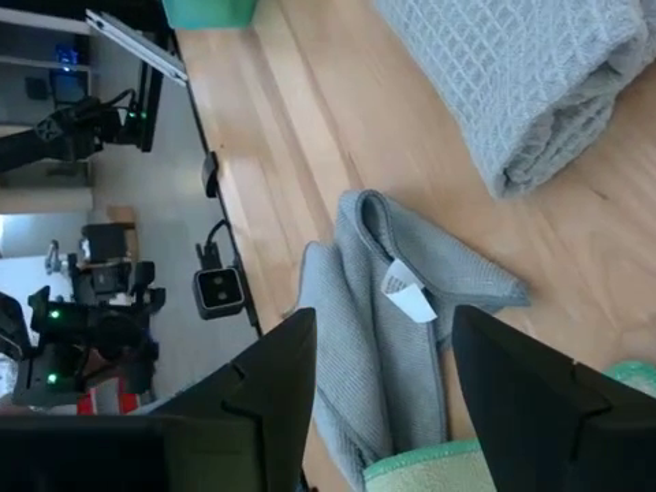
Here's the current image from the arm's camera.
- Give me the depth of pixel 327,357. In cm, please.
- 26.6 cm
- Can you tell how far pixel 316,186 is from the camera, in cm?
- 33.6 cm
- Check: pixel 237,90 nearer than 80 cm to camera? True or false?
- True
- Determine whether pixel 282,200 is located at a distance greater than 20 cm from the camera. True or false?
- True
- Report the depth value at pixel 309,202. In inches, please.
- 13.7 in
